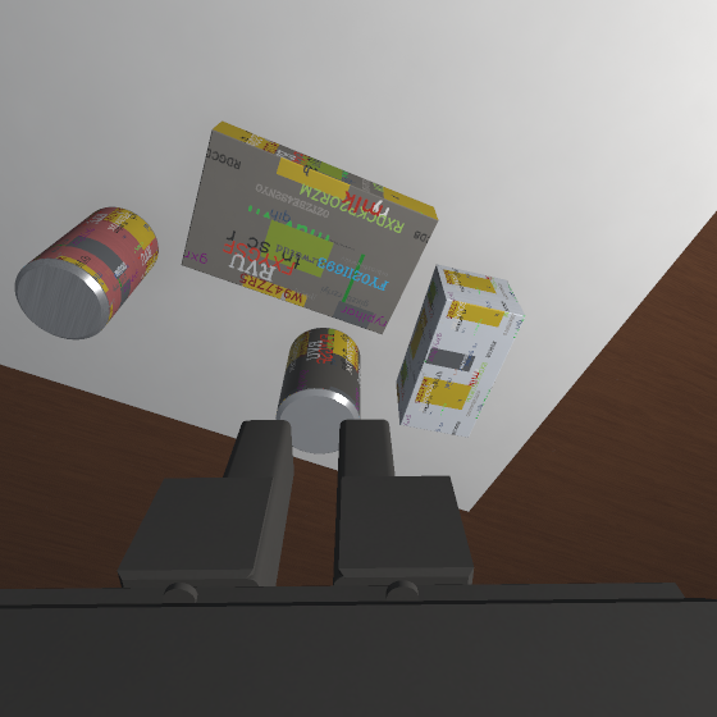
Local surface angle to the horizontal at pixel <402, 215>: 1 deg
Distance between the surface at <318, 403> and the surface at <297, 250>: 13.1 cm
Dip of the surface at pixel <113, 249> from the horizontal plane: 90 deg
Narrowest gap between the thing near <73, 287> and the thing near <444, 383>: 25.1 cm
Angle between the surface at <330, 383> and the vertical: 0 deg
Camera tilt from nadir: 34 deg
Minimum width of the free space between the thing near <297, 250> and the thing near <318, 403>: 2.8 cm
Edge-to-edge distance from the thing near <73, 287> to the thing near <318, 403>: 14.9 cm
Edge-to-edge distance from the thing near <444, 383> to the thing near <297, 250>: 2.6 cm
